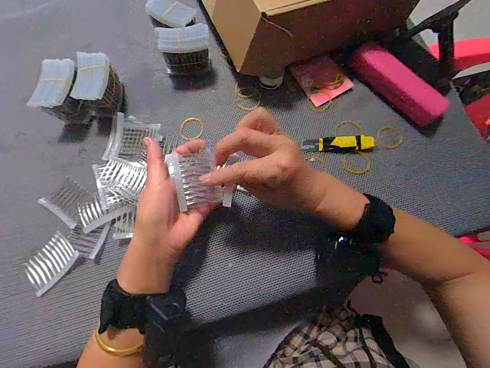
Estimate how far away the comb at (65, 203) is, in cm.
29.6
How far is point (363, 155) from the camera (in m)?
0.32
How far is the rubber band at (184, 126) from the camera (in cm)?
33.0
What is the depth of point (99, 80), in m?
0.29
